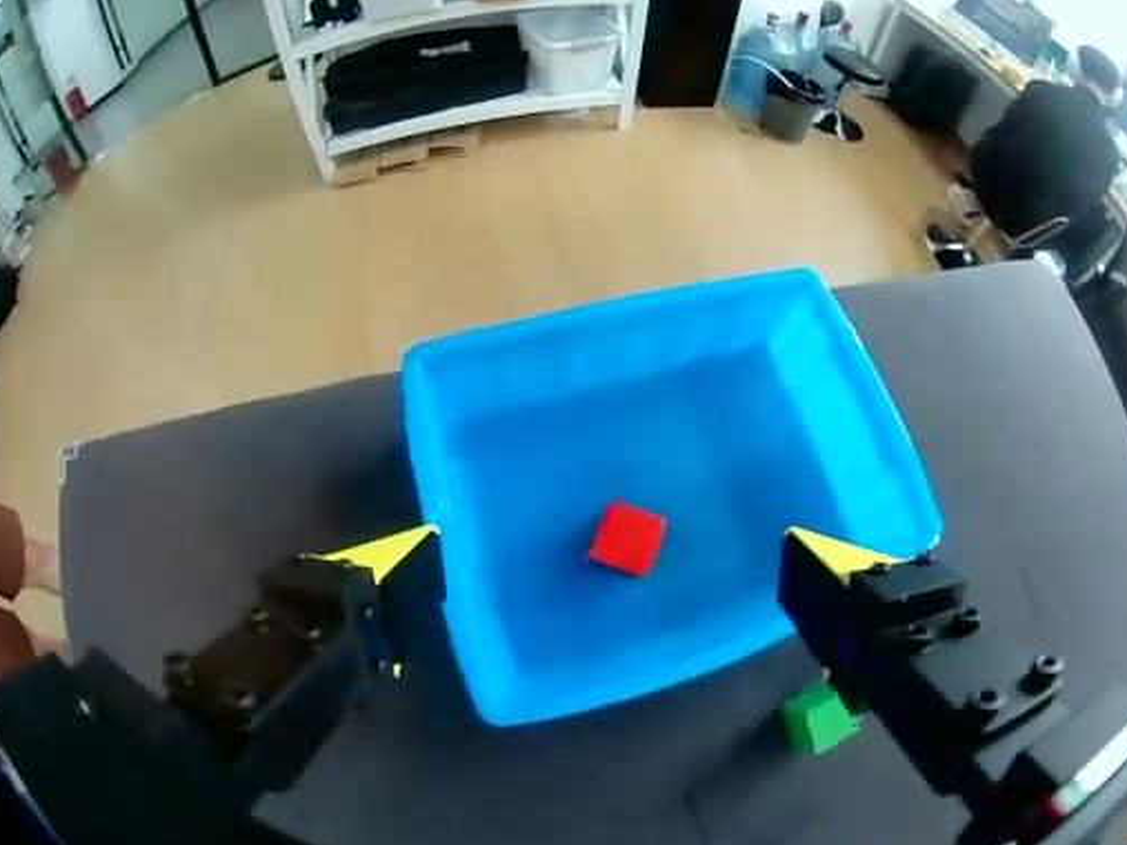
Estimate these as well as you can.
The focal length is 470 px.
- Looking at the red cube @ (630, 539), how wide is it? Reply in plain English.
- The red cube @ (630, 539): about 29 mm.
